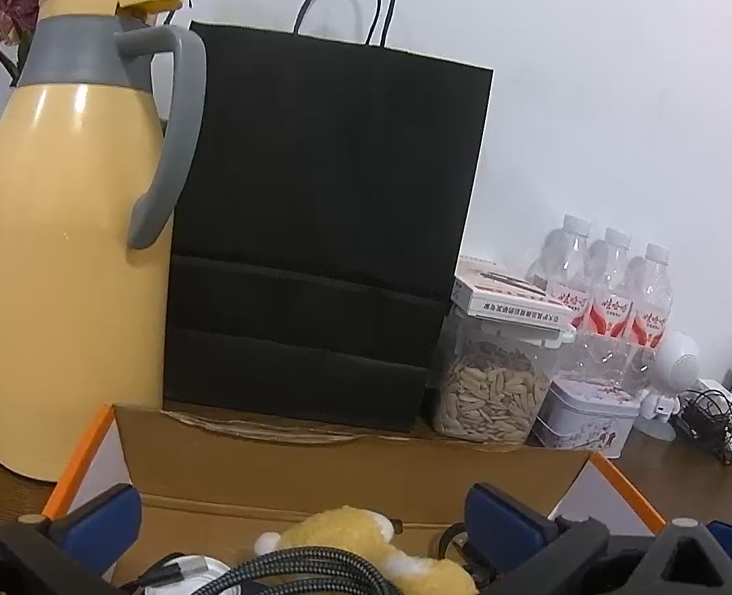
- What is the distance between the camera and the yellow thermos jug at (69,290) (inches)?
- Roughly 9.9 inches from the viewpoint.
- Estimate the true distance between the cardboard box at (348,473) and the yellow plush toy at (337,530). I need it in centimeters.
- 8.6 centimeters
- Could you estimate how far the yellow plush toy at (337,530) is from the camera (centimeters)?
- Depth: 21.2 centimeters.
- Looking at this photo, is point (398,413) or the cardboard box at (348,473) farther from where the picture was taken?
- Point (398,413) is farther.
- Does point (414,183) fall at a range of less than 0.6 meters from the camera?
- yes
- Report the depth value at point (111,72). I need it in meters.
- 0.248 meters from the camera.
